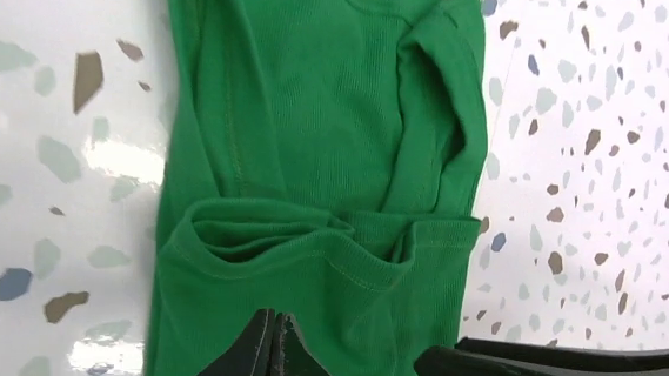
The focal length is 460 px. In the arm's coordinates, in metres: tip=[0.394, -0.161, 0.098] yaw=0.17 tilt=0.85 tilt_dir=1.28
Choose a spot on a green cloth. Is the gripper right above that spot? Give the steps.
Green cloth: at (328, 146)
Spot straight below the gripper: (216, 286)
Error right in the image ≈ 0.066 m
Error up in the image ≈ 0.067 m
Image right, in the arm's axes = (cos(yaw), sin(yaw)) = (cos(0.17), sin(0.17)) = (0.986, 0.169)
Image up, in the arm's axes = (-sin(yaw), cos(yaw)) = (-0.169, 0.986)
Move = error right × image right + error up × image up = 0.066 × (0.986, 0.169) + 0.067 × (-0.169, 0.986) = (0.054, 0.077) m
Target = tip + move = (0.394, -0.161) + (0.054, 0.077) = (0.448, -0.084) m
Distance to move = √(0.054² + 0.077²) = 0.094 m
Lined up (within 0.02 m)? 0.094 ≥ 0.02, so no
